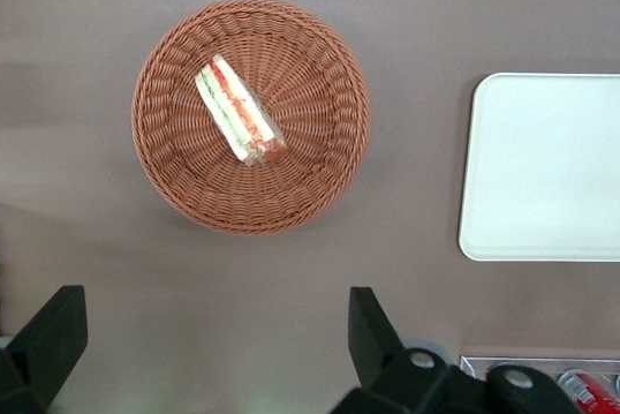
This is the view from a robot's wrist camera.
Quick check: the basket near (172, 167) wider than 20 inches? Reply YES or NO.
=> NO
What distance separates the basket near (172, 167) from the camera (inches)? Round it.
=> Approx. 23 inches
